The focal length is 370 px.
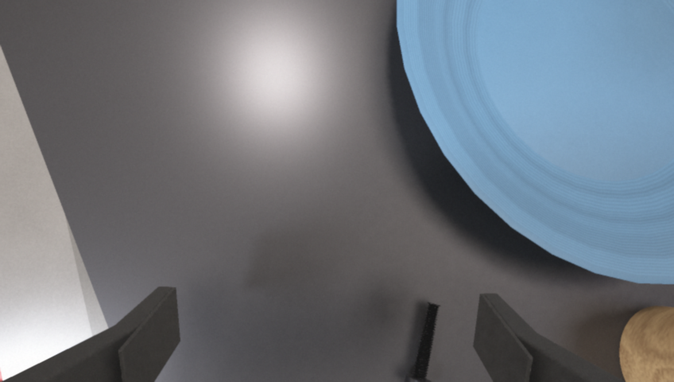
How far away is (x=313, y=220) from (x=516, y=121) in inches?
4.44

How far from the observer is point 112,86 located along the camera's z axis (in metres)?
0.161

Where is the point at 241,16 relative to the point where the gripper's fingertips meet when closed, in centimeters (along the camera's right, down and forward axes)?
(-4.3, -12.4, 5.7)

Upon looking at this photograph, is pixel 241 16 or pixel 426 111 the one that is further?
pixel 241 16

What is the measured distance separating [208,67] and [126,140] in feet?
0.157

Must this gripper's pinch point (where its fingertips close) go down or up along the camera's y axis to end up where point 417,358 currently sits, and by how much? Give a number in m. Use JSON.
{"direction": "down", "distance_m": 0.029}

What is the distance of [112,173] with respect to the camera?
0.154 meters

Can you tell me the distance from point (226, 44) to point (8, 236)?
4.67 inches

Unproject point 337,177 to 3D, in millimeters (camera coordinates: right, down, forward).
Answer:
(0, -6, 169)

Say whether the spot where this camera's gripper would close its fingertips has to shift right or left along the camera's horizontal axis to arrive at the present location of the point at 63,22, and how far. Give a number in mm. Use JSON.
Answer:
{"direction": "left", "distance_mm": 118}

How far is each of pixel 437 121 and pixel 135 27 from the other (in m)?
0.143

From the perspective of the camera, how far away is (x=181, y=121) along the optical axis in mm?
163

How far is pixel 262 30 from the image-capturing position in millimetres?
177

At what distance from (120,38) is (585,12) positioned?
24.0 centimetres

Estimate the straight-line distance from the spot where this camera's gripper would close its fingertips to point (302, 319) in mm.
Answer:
40

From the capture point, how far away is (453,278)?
6.65 inches

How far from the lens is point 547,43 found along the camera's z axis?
0.645 feet

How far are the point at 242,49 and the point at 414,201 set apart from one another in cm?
10.8

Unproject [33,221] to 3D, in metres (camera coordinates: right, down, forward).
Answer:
(-0.121, 0.012, 0.147)

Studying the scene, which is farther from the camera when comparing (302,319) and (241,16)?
(241,16)

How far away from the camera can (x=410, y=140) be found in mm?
178

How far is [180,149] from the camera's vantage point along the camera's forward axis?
16.1 cm

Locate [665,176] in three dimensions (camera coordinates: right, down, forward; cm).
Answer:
(17.0, -0.8, 19.1)

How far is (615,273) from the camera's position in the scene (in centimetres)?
15.5
